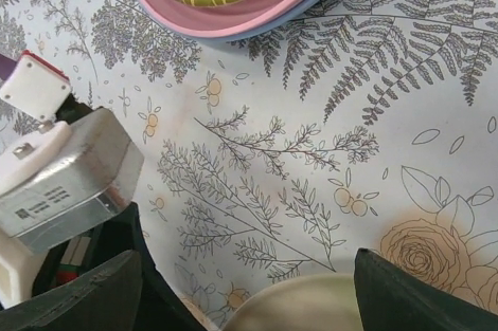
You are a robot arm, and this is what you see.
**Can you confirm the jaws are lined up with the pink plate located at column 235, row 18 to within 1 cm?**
no

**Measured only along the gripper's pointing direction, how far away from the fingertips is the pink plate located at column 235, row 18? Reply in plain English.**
For the fingertips to be even with the pink plate located at column 235, row 18, the arm must advance 11.4 cm.

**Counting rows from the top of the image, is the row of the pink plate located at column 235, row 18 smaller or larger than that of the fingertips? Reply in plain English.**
The row number is smaller for the pink plate located at column 235, row 18.

